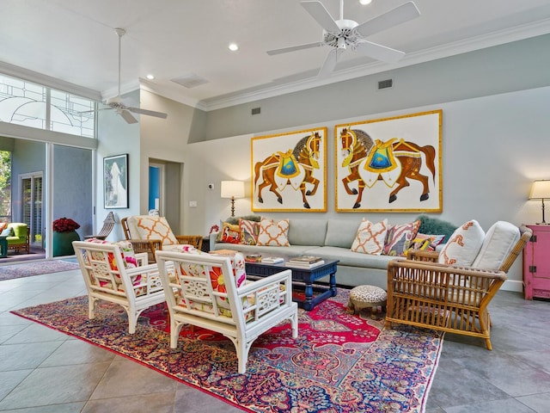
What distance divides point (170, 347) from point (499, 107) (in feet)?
15.3

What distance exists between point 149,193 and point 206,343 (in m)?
5.70

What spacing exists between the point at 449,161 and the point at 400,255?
1.56 meters

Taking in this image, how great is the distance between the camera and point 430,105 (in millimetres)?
4539

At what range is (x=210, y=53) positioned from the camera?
4.93 metres

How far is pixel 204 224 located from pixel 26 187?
351 centimetres

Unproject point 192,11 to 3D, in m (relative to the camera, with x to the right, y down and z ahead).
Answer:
(-1.00, -2.38, 3.83)

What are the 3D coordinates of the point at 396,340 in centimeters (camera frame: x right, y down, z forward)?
(94, 104, 243)

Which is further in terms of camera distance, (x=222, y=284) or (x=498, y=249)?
(x=498, y=249)

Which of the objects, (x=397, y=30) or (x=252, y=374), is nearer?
(x=252, y=374)

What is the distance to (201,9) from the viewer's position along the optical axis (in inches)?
149

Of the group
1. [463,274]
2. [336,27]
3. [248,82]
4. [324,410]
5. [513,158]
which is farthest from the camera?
[248,82]

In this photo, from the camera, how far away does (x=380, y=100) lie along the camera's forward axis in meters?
5.19

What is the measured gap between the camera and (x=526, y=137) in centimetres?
392

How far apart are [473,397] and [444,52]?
4.64 meters

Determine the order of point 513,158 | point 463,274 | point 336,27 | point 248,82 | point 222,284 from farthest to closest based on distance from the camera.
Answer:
point 248,82 > point 513,158 > point 336,27 > point 463,274 > point 222,284

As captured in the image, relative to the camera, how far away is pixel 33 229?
6270 millimetres

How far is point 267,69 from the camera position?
5.46 meters

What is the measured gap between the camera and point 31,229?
20.5 ft

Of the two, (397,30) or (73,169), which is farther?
(73,169)

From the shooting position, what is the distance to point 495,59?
14.2ft

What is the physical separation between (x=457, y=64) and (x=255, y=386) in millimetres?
5022

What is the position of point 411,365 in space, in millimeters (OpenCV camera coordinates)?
(887, 1033, 2041)
